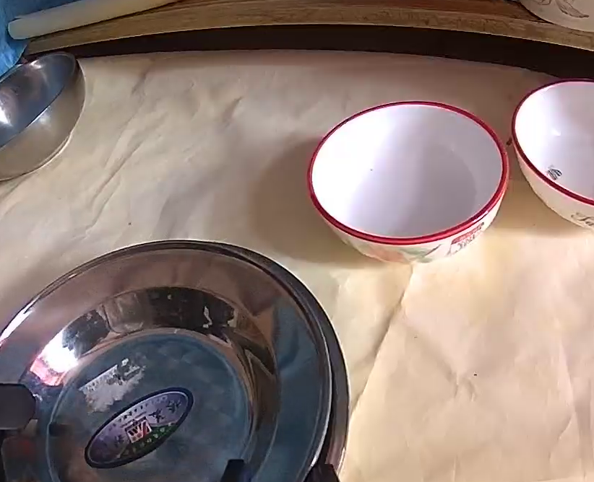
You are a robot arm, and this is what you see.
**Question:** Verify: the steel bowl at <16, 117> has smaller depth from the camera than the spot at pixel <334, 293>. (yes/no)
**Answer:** no

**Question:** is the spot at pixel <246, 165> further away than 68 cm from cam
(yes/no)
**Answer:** no

